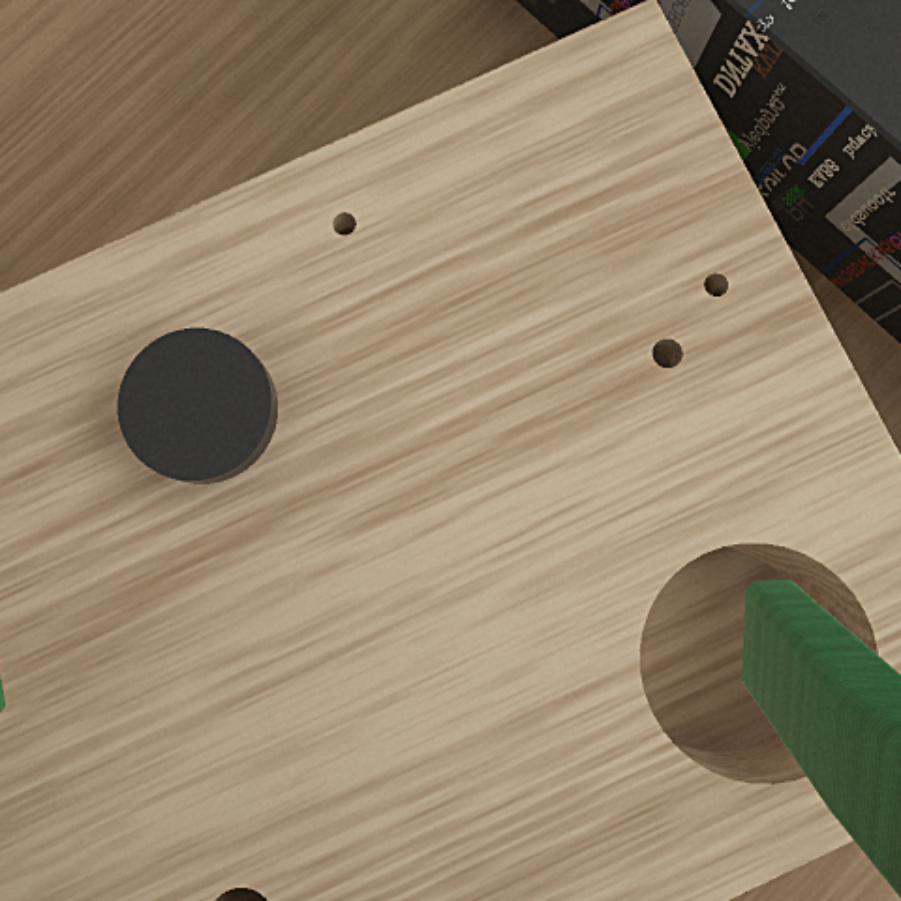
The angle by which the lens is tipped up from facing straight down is 7°.
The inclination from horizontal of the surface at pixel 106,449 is 0°.
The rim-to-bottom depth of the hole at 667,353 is 0.01 m.
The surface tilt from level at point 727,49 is 90°.
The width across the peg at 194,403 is 0.03 m.
